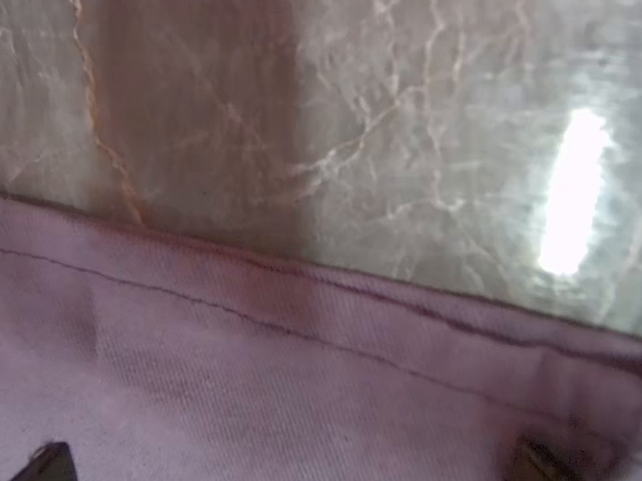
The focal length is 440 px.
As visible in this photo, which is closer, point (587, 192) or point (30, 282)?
point (587, 192)

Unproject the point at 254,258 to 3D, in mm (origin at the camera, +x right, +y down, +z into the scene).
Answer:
(-16, 4, 105)

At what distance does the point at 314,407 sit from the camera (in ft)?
0.367

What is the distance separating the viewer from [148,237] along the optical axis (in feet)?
0.355

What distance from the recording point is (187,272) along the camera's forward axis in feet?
0.357

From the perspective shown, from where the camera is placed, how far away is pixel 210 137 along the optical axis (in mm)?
100

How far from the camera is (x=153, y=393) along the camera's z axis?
11.9 centimetres

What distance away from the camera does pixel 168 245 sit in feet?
0.354

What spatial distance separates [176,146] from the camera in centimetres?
10.2

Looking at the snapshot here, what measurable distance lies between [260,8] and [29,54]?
60mm

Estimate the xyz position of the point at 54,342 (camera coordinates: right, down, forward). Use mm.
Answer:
(-76, 27, 121)

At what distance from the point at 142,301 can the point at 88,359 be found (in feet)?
0.084

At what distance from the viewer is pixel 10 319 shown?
0.122 metres

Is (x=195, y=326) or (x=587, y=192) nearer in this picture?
(x=587, y=192)

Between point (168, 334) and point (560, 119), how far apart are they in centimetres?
10.0

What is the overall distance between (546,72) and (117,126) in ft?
0.307

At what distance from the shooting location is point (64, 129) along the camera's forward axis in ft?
0.345

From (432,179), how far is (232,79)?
4.8 cm

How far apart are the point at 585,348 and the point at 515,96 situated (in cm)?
5.1

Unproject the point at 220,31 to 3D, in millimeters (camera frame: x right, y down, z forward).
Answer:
(-23, -43, 94)
